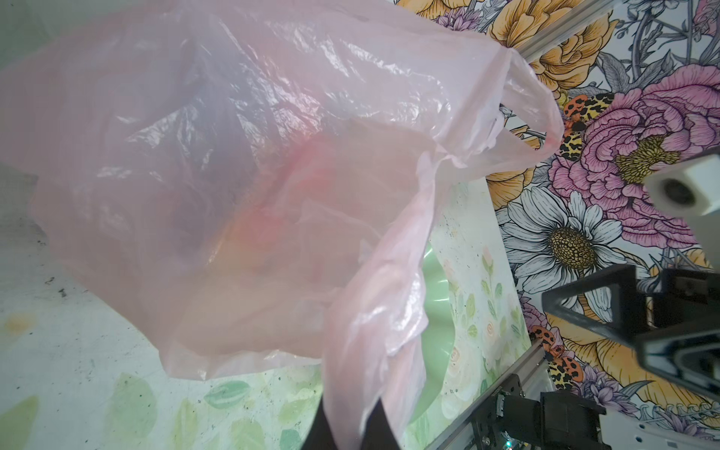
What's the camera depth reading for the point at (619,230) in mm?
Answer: 587 mm
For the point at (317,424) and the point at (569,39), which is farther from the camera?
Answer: The point at (569,39)
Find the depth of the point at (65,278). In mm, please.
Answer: 186 mm
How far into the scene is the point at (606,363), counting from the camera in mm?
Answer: 602 mm
